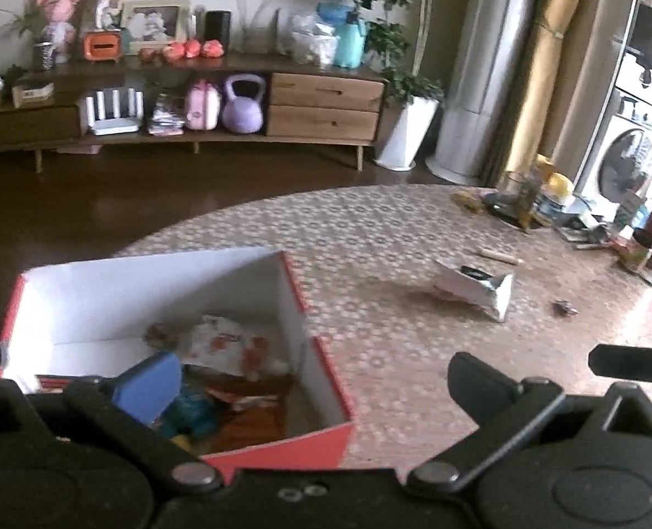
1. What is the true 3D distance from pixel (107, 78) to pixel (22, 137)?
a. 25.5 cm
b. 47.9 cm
b
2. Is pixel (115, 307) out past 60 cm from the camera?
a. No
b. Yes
a
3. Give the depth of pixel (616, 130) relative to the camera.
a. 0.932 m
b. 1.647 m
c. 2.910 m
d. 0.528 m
b
